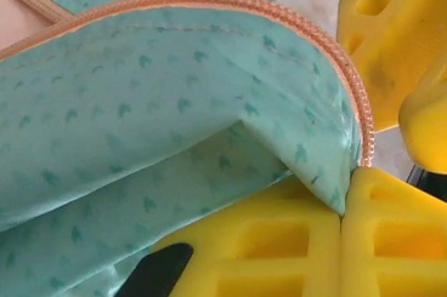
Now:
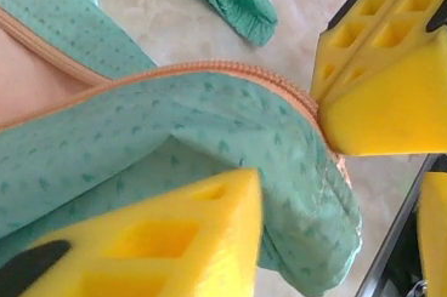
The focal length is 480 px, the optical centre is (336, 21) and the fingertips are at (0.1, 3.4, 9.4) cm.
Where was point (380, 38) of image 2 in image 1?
out of view
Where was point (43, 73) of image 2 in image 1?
[34, 27]
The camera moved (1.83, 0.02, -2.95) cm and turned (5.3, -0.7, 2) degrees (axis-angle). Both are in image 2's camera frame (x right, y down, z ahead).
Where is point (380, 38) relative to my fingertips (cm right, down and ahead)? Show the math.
Same point in image 1: out of view, so can't triangulate
Estimated depth ≈ 12.7 cm
Right of the camera = (x − centre x) × depth / focal length = (380 − 336) × 12.7 / 480 = 1.2 cm
Down from the camera = (y − centre y) × depth / focal length = (38 − 21) × 12.7 / 480 = 0.4 cm
From the fingertips = (right, down, depth) − fingertips = (1.2, 0.4, 12.7) − (0.1, 3.4, 9.4) = (1.1, -3.0, 3.3) cm
Is that point where the fingertips would close? no
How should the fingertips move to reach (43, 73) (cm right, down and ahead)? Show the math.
Same point in image 1: (34, 27)
Lens distortion: small
Without the rotation = (34, 27) rotated by (-5.3, 0.7, -2) degrees = (41, 82)
Parallax in y = 82 − 73 = 9 px, too small to triangulate
Estimated depth ≈ 24.1 cm
Right of the camera ≈ -14.9 cm
Down from the camera ≈ 2.7 cm
From the fingertips = (right, down, depth) − fingertips = (-14.9, 2.7, 24.1) − (0.1, 3.4, 9.4) = (-15.0, -0.7, 14.7) cm
Is that point where the fingertips would close? no
